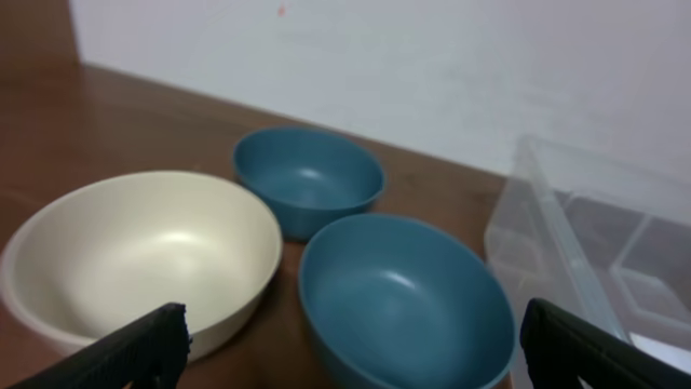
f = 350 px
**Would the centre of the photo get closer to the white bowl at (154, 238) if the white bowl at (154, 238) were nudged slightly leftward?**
no

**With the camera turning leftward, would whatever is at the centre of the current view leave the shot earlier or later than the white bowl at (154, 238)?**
earlier

